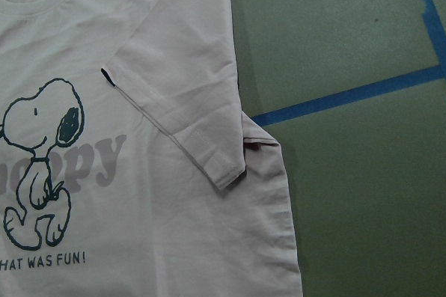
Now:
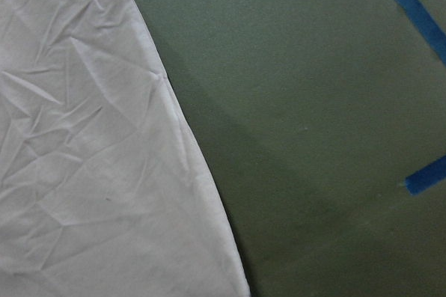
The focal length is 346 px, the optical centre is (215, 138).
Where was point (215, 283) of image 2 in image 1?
out of view
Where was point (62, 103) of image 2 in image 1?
out of view
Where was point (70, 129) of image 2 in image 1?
out of view
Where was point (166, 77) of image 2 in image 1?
out of view
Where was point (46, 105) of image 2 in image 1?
out of view
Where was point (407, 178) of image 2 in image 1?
out of view
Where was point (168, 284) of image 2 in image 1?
out of view
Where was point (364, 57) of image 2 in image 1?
out of view
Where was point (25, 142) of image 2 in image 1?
out of view
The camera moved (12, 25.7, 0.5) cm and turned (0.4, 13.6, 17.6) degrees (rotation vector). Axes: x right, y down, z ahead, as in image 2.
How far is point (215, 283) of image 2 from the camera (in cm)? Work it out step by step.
In image 1: out of view, so can't triangulate
Depth ≈ 19.5 cm
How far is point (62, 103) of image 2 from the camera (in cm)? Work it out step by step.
In image 1: out of view, so can't triangulate
Depth ≈ 22.9 cm
